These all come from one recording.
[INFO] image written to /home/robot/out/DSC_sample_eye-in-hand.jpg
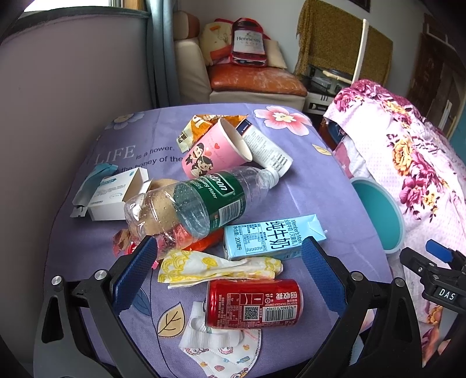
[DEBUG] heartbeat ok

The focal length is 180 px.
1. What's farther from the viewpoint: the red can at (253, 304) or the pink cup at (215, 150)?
Farther: the pink cup
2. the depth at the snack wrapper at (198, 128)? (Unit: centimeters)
26.0 centimeters or so.
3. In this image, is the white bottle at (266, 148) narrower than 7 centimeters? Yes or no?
Yes.
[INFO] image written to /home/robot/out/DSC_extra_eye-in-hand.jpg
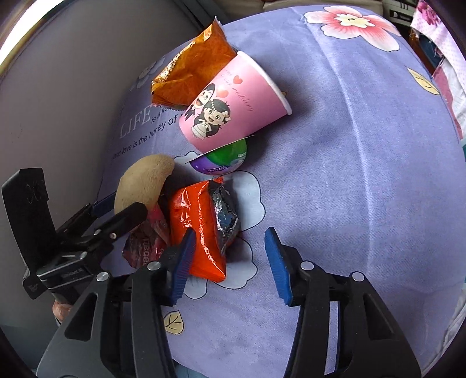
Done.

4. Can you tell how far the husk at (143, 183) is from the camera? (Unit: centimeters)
It's about 15.6 centimeters away.
